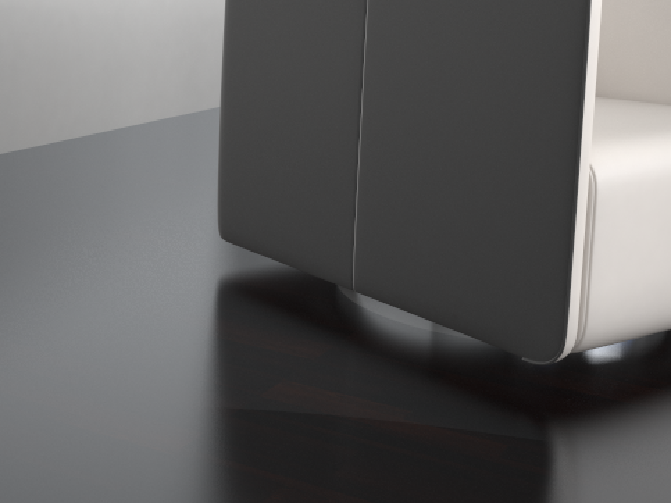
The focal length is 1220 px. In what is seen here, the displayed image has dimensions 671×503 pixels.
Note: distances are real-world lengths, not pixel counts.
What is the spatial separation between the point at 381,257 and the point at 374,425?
0.44 meters

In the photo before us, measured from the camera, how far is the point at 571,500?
1.62 metres

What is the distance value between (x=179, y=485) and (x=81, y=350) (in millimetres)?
491

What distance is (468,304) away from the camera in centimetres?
202

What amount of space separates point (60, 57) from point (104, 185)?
69 centimetres

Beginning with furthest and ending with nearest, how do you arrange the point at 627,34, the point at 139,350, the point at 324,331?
the point at 627,34, the point at 324,331, the point at 139,350

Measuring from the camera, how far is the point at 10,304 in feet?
7.14

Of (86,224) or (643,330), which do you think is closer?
(643,330)

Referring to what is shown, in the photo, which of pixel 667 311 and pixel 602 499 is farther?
pixel 667 311

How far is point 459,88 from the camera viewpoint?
1966 millimetres

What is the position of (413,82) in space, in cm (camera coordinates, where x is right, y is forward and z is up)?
(13, 204, 28)

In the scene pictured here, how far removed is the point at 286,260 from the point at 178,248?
357mm

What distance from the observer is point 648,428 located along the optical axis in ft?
6.11

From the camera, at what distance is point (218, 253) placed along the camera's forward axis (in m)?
2.61

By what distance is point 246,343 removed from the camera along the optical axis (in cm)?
208

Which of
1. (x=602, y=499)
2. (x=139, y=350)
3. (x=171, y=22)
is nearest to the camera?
(x=602, y=499)

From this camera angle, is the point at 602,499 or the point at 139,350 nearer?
the point at 602,499

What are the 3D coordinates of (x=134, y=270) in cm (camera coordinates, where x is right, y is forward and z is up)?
(-40, 244, -4)

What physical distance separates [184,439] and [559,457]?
50cm

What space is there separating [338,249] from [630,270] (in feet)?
1.72

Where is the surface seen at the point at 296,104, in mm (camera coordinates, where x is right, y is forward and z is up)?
(-71, 2272, 271)

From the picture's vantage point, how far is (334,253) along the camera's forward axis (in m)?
2.25

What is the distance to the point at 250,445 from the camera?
1691mm
